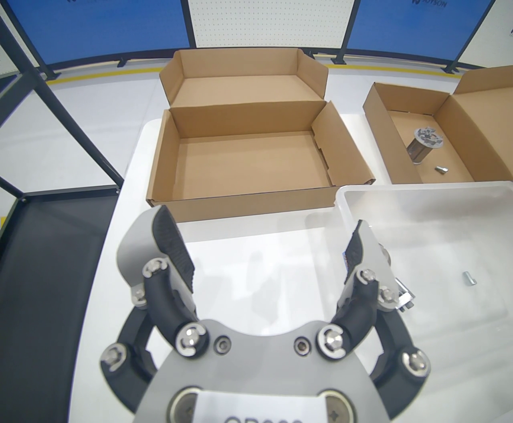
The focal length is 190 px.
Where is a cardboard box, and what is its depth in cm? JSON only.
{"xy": [257, 143], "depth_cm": 40.5}
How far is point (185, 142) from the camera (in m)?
0.393
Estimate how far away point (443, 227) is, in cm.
32.2
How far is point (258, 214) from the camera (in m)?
0.317
